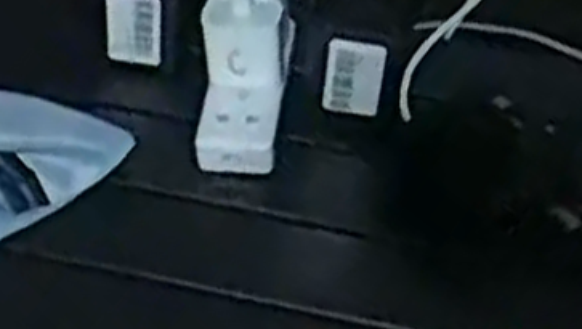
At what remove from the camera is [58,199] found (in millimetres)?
617

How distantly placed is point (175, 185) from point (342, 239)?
0.313 feet

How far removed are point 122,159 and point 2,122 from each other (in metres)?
0.07

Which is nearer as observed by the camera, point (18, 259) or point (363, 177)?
point (18, 259)

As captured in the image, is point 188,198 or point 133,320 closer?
point 133,320

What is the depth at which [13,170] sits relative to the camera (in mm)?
624

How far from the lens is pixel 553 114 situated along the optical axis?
118.8 centimetres

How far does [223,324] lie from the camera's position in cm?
56.9

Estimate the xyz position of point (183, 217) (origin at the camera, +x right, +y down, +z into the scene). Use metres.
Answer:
(-0.058, 0.028, 0.629)

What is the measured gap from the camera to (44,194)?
616 millimetres

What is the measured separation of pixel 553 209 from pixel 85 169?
623mm

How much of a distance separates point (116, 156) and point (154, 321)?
0.324ft

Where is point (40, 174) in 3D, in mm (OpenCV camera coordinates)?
(-133, 5, 622)

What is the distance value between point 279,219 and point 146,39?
0.13 meters

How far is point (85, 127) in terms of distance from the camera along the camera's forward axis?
0.62 metres

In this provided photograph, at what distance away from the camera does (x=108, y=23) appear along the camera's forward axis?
669 mm

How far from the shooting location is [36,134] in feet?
2.06

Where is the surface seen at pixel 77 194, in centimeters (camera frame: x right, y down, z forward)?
(-11.3, 1.6, 62.1)

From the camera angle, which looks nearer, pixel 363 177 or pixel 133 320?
pixel 133 320

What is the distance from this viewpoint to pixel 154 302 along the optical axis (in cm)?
57.5

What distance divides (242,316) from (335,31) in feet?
0.53
